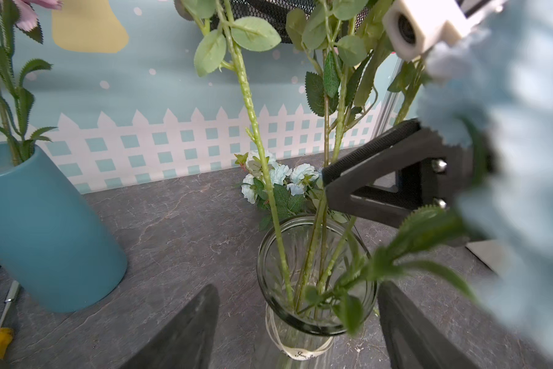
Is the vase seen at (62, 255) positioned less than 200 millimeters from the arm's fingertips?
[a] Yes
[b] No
b
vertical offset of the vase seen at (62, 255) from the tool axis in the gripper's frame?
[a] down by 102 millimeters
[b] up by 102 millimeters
a
